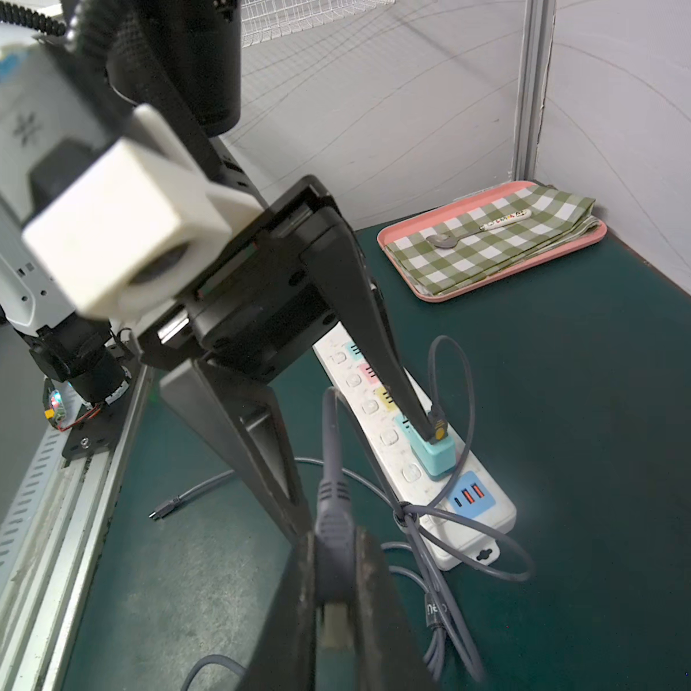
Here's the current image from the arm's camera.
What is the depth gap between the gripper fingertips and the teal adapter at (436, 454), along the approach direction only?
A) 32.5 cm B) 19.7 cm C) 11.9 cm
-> B
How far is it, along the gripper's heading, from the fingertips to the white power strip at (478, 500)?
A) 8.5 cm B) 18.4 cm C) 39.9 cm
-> B
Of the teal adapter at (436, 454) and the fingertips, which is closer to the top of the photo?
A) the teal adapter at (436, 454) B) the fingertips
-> A
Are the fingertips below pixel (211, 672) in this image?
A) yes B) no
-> B
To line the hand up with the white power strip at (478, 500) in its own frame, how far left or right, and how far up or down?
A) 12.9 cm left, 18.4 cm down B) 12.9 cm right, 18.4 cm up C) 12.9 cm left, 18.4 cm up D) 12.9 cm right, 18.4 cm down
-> D
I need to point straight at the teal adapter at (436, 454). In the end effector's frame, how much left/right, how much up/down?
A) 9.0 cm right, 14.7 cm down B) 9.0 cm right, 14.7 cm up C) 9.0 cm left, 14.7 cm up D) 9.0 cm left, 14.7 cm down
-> A
